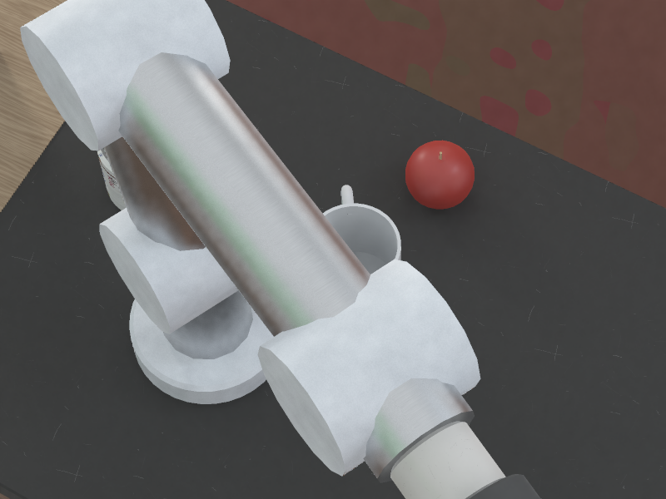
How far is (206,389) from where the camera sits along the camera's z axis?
1.707 metres

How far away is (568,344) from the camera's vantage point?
175.4 cm

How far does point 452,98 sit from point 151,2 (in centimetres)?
114.2

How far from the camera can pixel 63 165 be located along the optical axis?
6.087ft

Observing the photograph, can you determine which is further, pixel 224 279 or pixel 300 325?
pixel 224 279

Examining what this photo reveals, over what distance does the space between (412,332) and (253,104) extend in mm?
610

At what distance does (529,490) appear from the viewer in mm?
1306

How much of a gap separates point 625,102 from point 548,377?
648 mm

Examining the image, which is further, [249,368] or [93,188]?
[93,188]

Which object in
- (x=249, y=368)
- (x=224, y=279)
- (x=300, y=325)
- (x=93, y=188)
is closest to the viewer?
(x=300, y=325)

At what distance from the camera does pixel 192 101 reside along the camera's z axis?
4.547 feet

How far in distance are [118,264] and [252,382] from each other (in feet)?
0.590

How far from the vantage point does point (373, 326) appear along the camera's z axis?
1.320m

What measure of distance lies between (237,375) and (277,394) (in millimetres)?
327

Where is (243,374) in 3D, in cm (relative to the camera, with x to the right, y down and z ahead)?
(-7.8, 10.9, 171.0)

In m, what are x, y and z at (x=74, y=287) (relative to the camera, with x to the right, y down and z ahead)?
(-0.237, 0.035, 1.794)

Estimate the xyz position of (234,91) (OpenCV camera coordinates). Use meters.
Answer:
(-0.095, -0.152, 1.889)

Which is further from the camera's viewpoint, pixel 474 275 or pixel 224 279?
pixel 474 275

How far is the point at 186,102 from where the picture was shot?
4.544 ft

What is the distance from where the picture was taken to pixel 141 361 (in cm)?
172.2

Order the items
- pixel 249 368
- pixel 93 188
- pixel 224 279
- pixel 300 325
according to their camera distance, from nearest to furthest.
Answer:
pixel 300 325 → pixel 224 279 → pixel 249 368 → pixel 93 188

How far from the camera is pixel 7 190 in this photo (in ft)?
6.044

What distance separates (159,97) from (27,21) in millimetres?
586
